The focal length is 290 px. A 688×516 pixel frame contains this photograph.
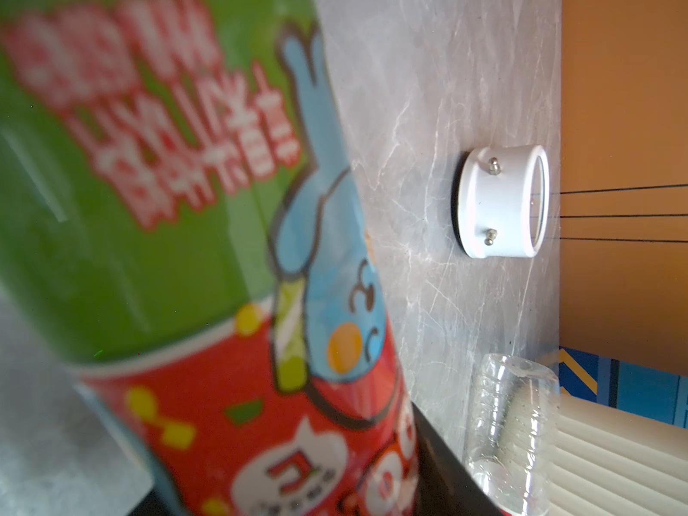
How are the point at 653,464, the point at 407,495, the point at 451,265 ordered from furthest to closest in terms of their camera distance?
1. the point at 653,464
2. the point at 451,265
3. the point at 407,495

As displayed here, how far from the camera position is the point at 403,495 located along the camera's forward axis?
0.065m

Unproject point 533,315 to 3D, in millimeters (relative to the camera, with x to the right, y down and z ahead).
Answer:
(266, 76, 441)

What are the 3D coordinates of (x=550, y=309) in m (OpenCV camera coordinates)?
(0.336, 0.079, 0.514)

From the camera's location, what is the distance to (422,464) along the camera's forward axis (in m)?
0.076

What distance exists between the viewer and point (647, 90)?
1.353 feet

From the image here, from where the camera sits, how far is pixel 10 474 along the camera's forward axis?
2.87 inches

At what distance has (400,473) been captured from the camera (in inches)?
2.51

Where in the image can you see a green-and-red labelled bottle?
(164, 250)

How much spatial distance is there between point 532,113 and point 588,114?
0.515 feet

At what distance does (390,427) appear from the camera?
2.46 inches

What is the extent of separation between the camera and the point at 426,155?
0.692 ft

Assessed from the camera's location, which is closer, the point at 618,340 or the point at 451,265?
the point at 451,265

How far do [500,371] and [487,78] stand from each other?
0.258 m

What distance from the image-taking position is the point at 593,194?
1.593 feet

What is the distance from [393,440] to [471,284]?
245 mm

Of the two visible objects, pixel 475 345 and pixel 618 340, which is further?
pixel 618 340

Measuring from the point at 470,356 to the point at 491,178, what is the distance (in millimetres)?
161
